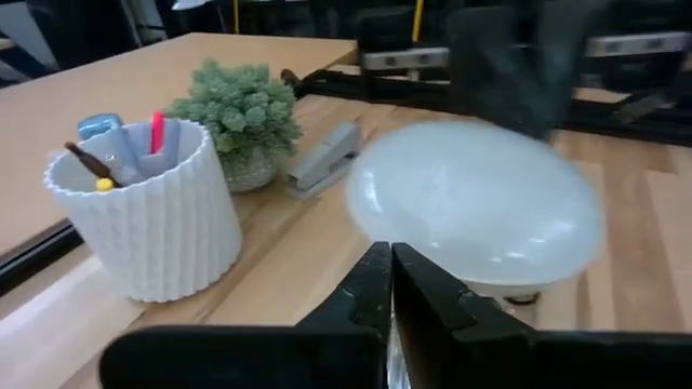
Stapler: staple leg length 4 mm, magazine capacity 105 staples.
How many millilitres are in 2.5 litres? 2500 millilitres
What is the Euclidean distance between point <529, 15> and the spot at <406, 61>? 6.8 cm
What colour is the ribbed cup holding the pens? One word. White
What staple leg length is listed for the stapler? 4 mm
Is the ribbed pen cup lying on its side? No, it's upright
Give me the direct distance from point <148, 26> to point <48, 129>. 396.2 cm
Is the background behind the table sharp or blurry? Blurry
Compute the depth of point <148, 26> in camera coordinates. 379.2 cm
